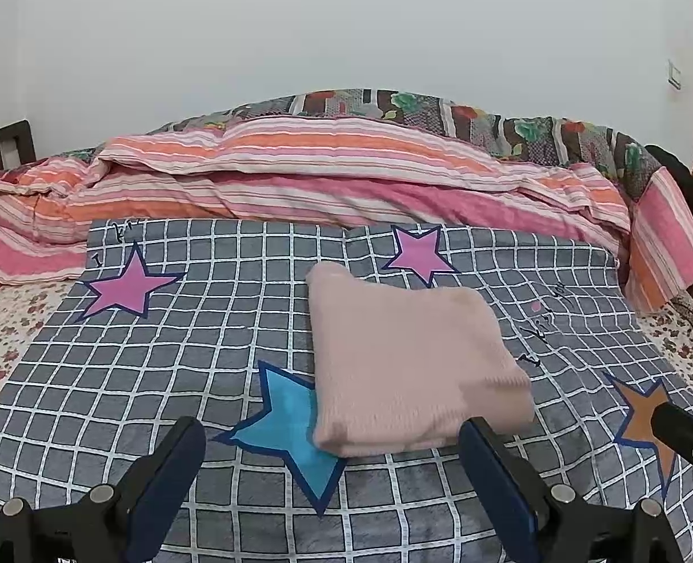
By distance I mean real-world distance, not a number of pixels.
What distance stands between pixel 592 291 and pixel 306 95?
68.1 cm

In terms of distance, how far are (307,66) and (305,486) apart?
30.50 inches

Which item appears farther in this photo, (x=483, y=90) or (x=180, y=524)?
(x=483, y=90)

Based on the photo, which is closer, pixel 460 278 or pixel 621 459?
pixel 621 459

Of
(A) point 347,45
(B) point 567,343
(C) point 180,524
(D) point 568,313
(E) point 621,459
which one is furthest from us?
(A) point 347,45

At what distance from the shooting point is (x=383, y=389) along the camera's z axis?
282 mm

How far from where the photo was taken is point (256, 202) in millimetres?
562

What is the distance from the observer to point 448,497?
0.772ft

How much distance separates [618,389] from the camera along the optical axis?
337mm

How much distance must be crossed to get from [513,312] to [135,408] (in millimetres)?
503

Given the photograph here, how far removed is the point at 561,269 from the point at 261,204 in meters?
0.544

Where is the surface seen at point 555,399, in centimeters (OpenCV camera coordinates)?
(23.3, 12.2, 32.3)

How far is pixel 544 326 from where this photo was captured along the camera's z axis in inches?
17.71

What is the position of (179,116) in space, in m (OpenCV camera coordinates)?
(-0.401, -0.419, 0.727)

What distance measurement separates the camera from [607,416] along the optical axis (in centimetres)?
29.2

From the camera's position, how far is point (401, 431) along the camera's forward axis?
251mm

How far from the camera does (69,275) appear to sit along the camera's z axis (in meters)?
0.495

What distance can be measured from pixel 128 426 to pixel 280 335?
8.15 inches

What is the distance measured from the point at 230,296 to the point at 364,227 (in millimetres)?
242

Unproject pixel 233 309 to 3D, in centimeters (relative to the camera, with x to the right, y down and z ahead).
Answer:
(-15.2, 3.6, 45.4)

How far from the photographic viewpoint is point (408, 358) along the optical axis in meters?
0.317

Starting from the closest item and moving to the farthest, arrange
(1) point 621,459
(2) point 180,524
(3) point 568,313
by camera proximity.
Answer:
1. (2) point 180,524
2. (1) point 621,459
3. (3) point 568,313

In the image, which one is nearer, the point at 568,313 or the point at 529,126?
the point at 568,313
